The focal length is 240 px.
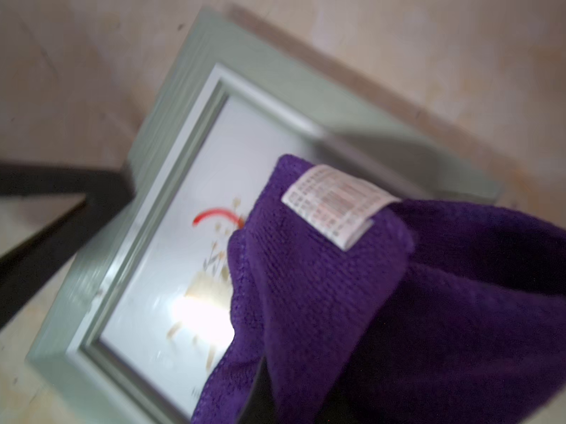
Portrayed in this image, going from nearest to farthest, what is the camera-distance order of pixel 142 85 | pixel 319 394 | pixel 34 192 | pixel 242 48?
1. pixel 319 394
2. pixel 34 192
3. pixel 242 48
4. pixel 142 85

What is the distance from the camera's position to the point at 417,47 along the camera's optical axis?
0.108 meters

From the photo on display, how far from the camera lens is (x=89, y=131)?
151mm

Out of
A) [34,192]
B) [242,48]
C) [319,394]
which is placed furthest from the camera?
[242,48]

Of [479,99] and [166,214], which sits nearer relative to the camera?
[479,99]

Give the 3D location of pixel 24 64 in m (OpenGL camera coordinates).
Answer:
(-0.170, 0.091, -0.161)

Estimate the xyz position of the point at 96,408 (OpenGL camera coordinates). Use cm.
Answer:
(-9.8, -9.6, -12.9)

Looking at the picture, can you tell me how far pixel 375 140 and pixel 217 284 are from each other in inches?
4.04

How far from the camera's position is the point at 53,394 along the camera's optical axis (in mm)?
158

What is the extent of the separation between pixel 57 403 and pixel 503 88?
0.298 meters

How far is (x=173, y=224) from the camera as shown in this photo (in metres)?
0.131

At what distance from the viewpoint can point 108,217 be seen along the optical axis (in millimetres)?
119

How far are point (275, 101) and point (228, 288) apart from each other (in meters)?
0.091

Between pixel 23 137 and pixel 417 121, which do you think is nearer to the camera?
pixel 417 121

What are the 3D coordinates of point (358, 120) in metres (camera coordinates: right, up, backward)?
(0.035, 0.039, -0.108)

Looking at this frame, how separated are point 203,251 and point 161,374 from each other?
0.068 meters

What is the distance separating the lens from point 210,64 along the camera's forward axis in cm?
12.1

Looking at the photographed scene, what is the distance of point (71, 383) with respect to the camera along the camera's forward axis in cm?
13.3

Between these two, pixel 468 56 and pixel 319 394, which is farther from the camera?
pixel 468 56

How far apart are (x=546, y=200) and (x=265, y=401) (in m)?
0.132

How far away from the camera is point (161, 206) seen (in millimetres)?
129

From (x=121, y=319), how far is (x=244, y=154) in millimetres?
111

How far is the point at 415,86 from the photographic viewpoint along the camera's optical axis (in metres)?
0.108
